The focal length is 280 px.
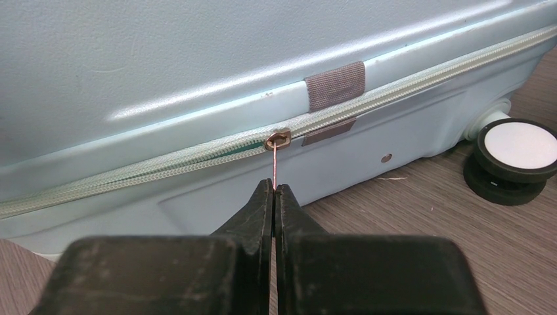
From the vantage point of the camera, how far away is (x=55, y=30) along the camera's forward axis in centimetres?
9.2

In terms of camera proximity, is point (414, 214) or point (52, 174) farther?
point (414, 214)

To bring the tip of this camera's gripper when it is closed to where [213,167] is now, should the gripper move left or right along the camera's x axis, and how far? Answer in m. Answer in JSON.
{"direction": "left", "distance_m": 0.031}

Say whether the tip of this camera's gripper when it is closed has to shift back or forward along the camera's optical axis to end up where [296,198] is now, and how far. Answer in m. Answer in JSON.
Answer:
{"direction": "forward", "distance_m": 0.069}

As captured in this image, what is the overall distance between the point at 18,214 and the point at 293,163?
0.443 ft

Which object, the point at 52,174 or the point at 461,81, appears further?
the point at 461,81

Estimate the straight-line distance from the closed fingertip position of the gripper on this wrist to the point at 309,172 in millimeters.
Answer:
53

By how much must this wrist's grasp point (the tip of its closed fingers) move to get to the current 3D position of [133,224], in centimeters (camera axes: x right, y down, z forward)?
(-7.6, 1.9, 0.3)

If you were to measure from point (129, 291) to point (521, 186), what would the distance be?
27.8 centimetres

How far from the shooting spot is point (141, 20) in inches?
3.93

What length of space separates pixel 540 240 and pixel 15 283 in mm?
419

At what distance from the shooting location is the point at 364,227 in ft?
0.766

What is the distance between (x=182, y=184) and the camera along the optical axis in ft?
0.488

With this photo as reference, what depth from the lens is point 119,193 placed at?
0.134m

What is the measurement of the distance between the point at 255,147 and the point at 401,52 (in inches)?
3.52

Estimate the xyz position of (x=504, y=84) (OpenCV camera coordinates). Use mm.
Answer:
(165, -54, 208)

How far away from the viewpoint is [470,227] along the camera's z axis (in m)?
0.222

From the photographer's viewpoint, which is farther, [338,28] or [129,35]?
[338,28]

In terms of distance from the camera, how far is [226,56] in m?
0.118

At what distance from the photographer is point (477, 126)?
24.2 centimetres

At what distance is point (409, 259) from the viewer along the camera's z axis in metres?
0.033

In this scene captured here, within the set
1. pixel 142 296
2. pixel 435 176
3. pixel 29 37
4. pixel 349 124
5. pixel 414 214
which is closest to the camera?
pixel 142 296

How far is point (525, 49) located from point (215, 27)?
19.6cm

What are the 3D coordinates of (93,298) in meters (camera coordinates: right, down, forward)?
(-0.020, 0.015, 0.030)

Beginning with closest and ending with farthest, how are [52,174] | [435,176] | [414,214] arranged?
1. [52,174]
2. [414,214]
3. [435,176]

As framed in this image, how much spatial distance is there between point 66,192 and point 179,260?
4.65 inches

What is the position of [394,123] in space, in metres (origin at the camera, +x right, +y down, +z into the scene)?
(0.077, -0.024, 0.190)
